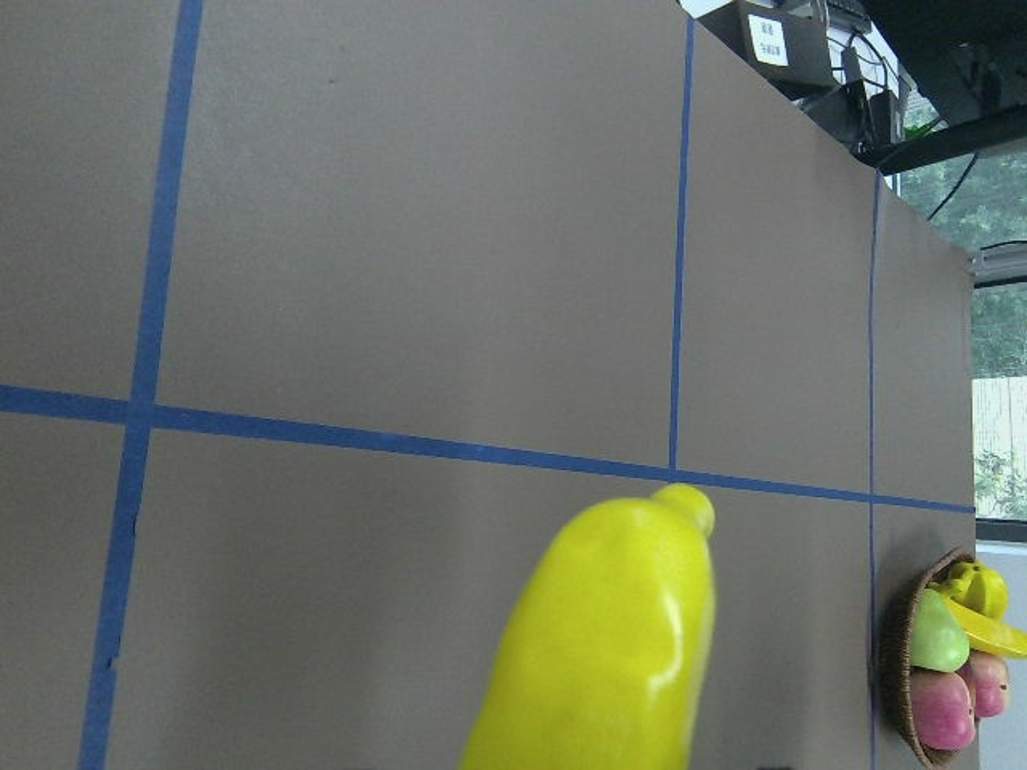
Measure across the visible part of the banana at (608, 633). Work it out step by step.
Actual size ≈ 3.7 cm
Edges: (511, 615), (706, 652)
Size in pixels = √((706 − 511)² + (652 − 615)²) = 198 px
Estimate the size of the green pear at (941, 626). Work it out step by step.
Actual size ≈ 7.6 cm
Edges: (938, 671), (943, 601)
Size in pixels = √((943 − 938)² + (671 − 601)²) = 70 px
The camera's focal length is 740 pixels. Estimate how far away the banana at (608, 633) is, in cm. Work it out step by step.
Distance = focal length × actual size / size in pixels = 740 × 3.7 / 198 = 13.8 cm
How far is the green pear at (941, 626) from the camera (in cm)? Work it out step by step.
Distance = focal length × actual size / size in pixels = 740 × 7.6 / 70 = 80.3 cm
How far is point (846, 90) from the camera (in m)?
1.041
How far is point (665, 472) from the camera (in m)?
0.577
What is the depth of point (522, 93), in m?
0.490
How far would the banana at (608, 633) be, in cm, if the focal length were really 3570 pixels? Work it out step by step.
Distance = focal length × actual size / size in pixels = 3570 × 3.7 / 198 = 66.7 cm
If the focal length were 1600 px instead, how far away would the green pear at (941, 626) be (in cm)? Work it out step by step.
Distance = focal length × actual size / size in pixels = 1600 × 7.6 / 70 = 173.7 cm
